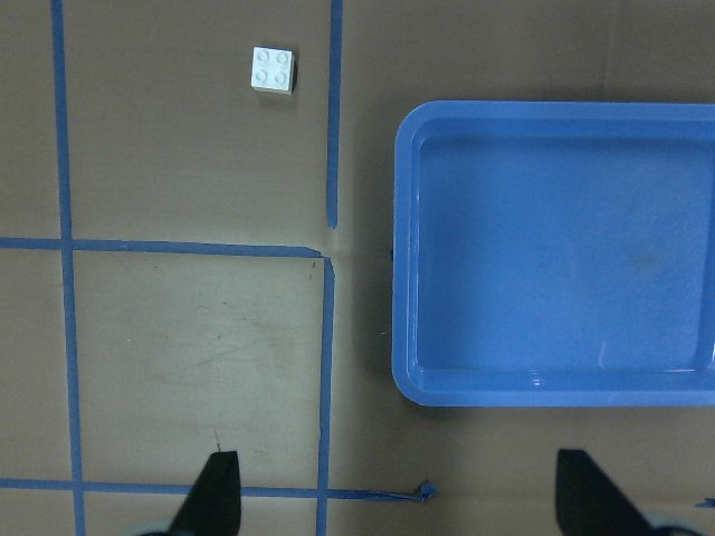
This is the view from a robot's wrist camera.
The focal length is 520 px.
**Question:** Work out how far the white block at (272,73) is from the camera's viewpoint. Report lengths in cm. Return JSON.
**Answer:** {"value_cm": 43.5}

**Question:** Any idea how wide the white block at (272,73) is, in cm? Return JSON.
**Answer:** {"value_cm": 3.4}

**Question:** Measure the straight-line distance from the blue tray at (554,262) to the white block at (272,73). Report lengths in cm. Return JSON.
**Answer:** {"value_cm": 30.2}

